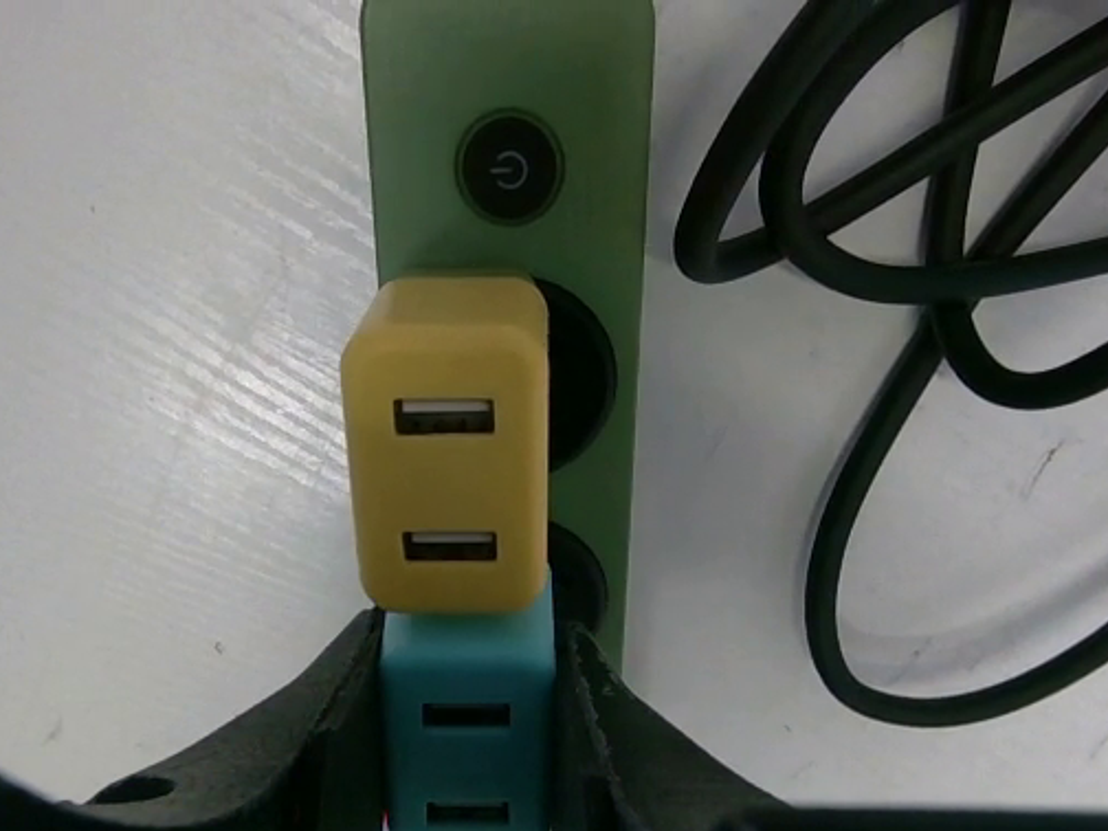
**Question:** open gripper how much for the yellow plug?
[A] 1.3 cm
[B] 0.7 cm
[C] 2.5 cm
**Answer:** [C]

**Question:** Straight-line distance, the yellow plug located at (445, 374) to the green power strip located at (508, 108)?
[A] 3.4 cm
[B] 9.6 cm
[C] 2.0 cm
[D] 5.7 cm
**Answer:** [D]

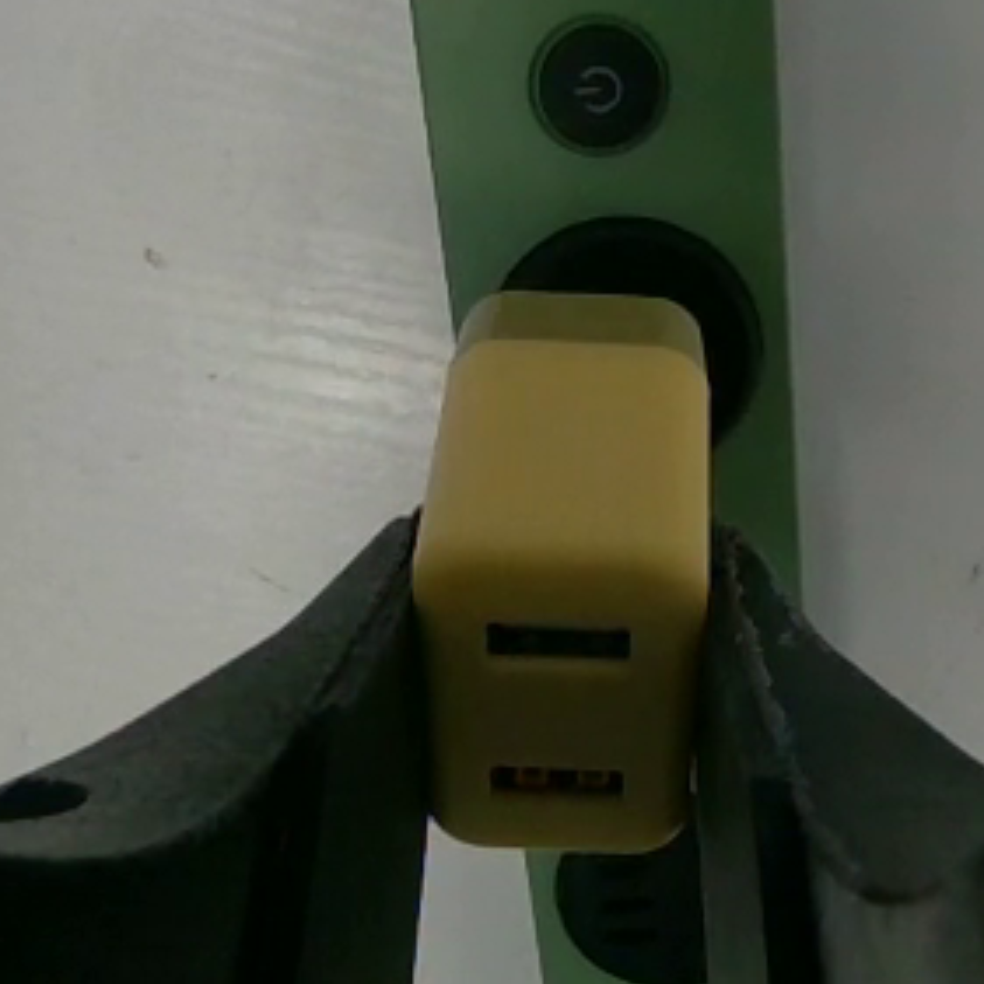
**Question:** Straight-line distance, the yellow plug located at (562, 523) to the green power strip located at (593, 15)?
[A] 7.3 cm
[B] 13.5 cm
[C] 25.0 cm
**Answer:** [A]

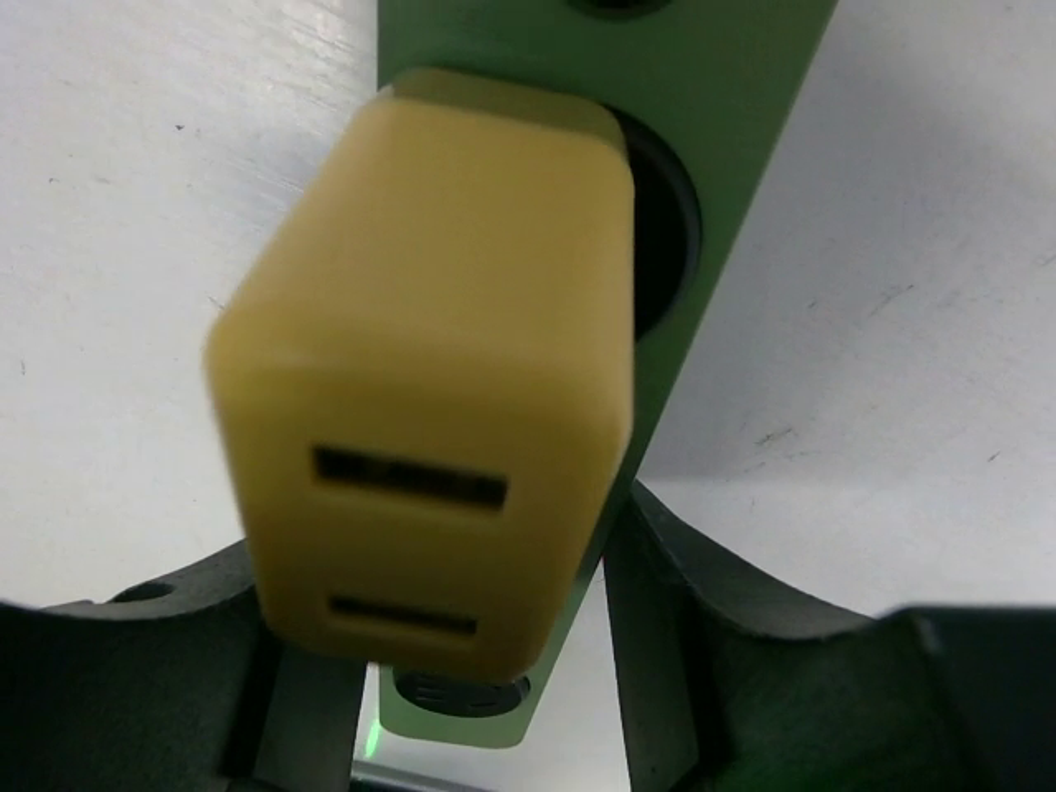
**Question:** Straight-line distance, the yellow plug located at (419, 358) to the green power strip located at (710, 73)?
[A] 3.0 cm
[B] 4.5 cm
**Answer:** [B]

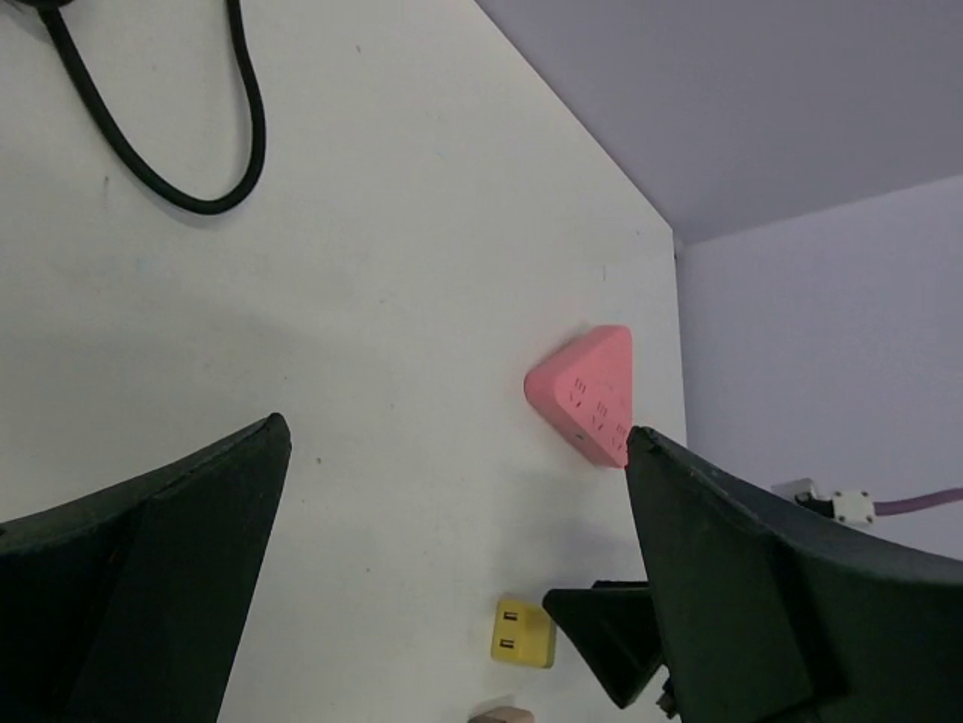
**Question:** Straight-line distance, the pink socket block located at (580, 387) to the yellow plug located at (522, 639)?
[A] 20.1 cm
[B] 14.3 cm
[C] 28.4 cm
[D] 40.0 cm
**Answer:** [A]

